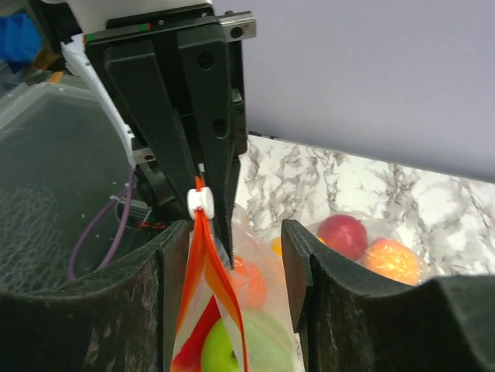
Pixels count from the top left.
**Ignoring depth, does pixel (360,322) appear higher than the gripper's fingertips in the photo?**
no

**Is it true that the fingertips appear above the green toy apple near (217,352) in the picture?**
yes

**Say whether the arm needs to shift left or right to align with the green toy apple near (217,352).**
left

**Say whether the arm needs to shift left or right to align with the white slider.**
left

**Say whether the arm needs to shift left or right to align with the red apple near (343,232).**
right

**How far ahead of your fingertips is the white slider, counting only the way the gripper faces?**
0.008 m

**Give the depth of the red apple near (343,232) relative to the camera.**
0.445 m

